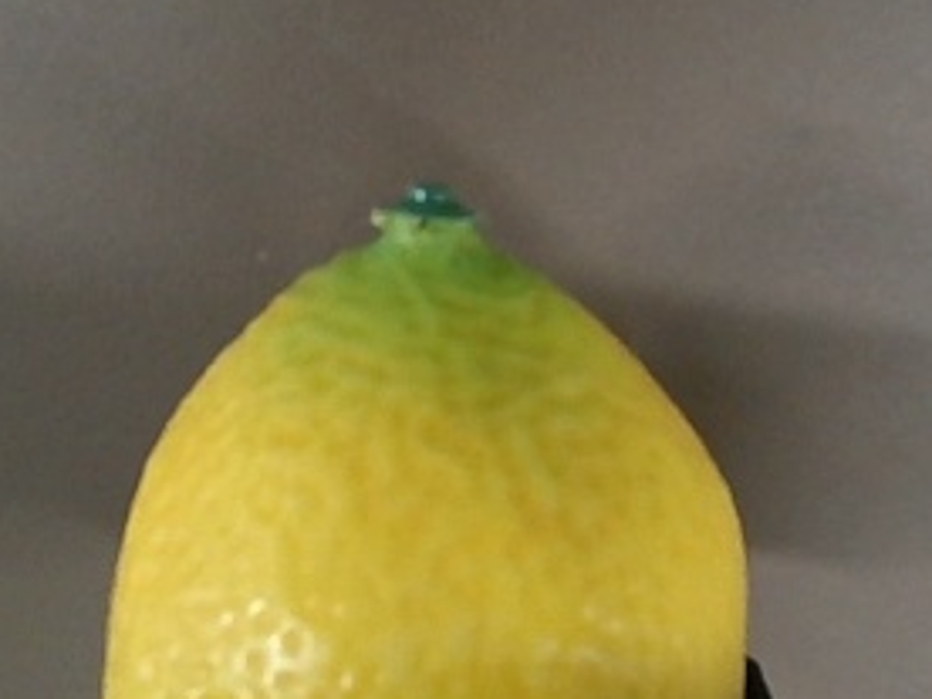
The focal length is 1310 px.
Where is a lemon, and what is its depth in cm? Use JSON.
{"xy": [430, 660], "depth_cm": 11.1}
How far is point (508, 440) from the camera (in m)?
0.123
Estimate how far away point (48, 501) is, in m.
0.203
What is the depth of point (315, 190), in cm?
17.3
